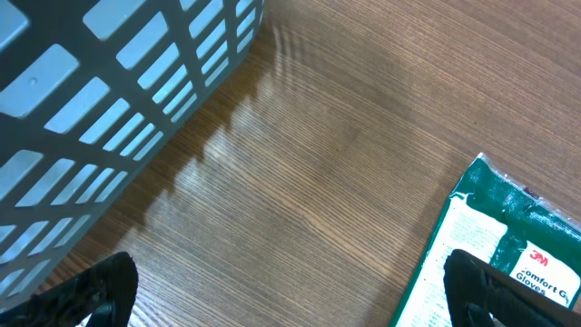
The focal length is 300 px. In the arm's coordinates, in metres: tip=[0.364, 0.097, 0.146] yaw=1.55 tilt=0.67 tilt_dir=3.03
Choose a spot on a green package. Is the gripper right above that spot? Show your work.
Green package: pixel (499, 222)
Where the gripper would land: (277, 242)
Gap right in the picture ~ 0.195 m
Gap up in the picture ~ 0.017 m
Picture right, in the arm's axes = (cos(yaw), sin(yaw)) = (cos(1.55), sin(1.55)) = (0.021, 1.000)
Picture up, in the arm's axes = (-sin(yaw), cos(yaw)) = (-1.000, 0.021)
Move = gap right * picture right + gap up * picture up = 0.195 * (0.021, 1.000) + 0.017 * (-1.000, 0.021) = (-0.013, 0.195) m
Goal = tip + move = (0.364, 0.097) + (-0.013, 0.195) = (0.351, 0.292) m
Distance to move = sqrt((-0.013)**2 + 0.195**2) = 0.195 m
Lined up (within 0.02 m)? 0.195 >= 0.02, so no
